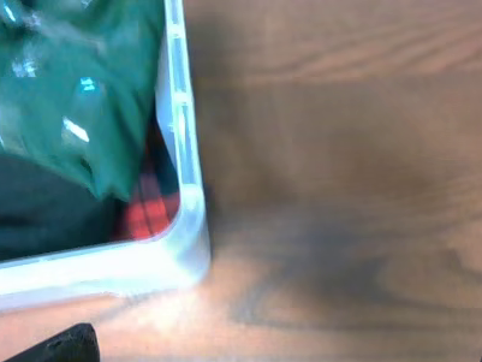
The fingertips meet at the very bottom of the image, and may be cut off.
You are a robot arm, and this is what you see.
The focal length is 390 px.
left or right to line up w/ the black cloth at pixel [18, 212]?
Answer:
left
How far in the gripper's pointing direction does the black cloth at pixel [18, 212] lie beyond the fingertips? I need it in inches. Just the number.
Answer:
5.6
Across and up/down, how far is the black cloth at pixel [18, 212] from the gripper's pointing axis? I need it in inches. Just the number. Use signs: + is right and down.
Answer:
(-6.5, 1.0)
